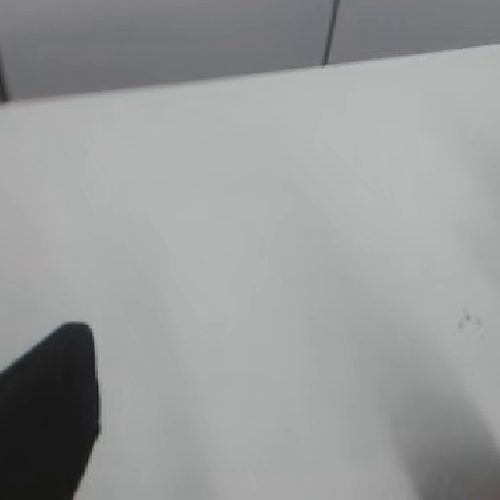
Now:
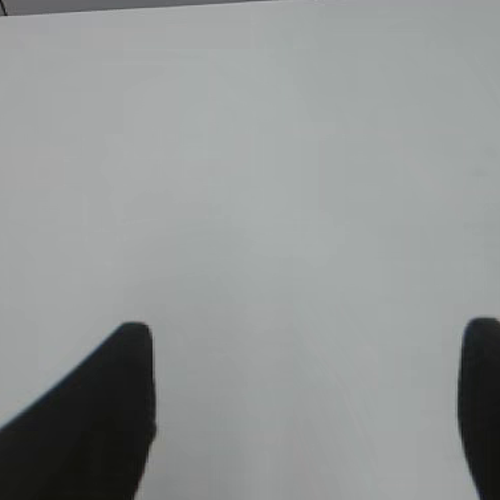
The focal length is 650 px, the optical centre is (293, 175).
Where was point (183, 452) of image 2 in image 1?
out of view
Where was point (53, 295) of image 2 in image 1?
out of view
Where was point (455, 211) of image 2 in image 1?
out of view
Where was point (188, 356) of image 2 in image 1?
out of view
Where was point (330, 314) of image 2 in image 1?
out of view
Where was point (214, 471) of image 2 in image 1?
out of view
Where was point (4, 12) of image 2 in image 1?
out of view
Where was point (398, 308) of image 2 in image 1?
out of view
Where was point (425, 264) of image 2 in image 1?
out of view
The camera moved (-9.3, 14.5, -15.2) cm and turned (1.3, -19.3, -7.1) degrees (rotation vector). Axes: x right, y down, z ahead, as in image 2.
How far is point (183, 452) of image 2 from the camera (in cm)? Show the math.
In image 1: out of view, so can't triangulate
Depth by eye ≈ 31.0 cm
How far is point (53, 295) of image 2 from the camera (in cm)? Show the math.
In image 1: out of view, so can't triangulate
Depth by eye ≈ 37.7 cm
